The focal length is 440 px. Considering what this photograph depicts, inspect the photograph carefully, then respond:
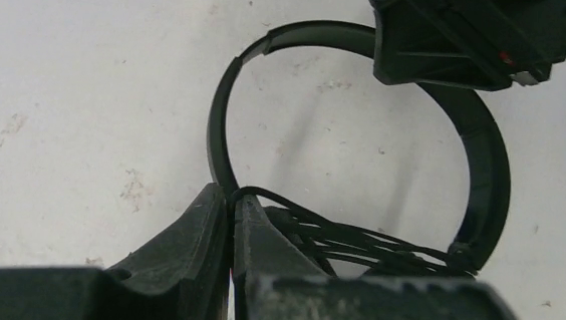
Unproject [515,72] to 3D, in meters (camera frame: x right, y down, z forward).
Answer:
(0.087, -0.033, 0.169)

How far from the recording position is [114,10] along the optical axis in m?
0.42

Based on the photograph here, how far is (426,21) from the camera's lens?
0.606ft

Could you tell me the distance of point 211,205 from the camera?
120 millimetres

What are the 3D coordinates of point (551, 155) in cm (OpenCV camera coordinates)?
(20.1, -0.3, 34.1)

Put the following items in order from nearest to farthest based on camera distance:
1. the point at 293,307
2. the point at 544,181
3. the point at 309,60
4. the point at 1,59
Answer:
the point at 293,307
the point at 544,181
the point at 309,60
the point at 1,59

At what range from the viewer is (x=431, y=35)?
19.0 cm

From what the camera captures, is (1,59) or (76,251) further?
(1,59)

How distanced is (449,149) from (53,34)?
38.4 cm

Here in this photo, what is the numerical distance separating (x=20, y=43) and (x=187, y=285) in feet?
1.48

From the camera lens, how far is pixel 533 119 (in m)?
0.35

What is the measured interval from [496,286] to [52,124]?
1.265ft

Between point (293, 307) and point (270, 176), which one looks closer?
point (293, 307)

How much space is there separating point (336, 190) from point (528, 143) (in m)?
0.15

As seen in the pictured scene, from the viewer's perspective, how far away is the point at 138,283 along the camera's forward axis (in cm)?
6.8

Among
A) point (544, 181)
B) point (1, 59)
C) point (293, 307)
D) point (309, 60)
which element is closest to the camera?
point (293, 307)

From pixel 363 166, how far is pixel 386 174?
18 millimetres

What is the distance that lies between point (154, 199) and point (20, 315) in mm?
336

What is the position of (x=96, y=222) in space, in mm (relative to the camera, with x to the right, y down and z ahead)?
(-156, 52, 352)

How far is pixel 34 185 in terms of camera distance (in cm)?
36.6

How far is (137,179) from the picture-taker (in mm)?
361

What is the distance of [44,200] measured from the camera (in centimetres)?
36.2

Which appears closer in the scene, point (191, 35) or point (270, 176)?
point (270, 176)
